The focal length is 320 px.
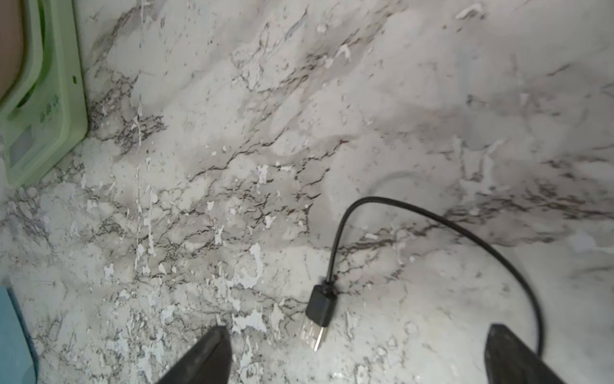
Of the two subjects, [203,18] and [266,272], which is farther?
[203,18]

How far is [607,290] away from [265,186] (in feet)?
0.518

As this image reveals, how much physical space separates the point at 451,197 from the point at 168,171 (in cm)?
19.6

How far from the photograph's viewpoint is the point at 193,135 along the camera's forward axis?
0.228 meters

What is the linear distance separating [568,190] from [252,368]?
0.591 feet

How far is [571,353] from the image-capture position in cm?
10.7

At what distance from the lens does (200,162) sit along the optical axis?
8.83 inches

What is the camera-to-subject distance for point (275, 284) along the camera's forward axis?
18.7cm

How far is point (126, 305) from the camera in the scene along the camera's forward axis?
27.4 centimetres

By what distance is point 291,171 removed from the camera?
0.588 ft

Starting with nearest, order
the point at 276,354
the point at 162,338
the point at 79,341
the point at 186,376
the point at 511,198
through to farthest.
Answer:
1. the point at 186,376
2. the point at 511,198
3. the point at 276,354
4. the point at 162,338
5. the point at 79,341

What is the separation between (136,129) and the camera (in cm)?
26.9

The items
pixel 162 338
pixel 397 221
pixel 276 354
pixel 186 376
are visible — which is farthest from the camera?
pixel 162 338

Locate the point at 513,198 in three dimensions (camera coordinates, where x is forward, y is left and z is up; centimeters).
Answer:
(11.5, -8.0, -0.2)

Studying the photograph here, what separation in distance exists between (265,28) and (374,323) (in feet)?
0.533

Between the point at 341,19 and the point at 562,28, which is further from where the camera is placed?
the point at 341,19

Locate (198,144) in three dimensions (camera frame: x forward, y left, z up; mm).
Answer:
(225, 70, 31)

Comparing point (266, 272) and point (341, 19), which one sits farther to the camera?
point (266, 272)

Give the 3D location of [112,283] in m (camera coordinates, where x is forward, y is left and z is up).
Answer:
(0.287, 0.152, -0.066)

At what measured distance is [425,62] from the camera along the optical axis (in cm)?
13.4

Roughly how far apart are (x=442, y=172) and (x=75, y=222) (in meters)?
0.329

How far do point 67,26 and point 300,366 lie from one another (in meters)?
0.343

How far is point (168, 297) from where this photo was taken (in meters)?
0.244
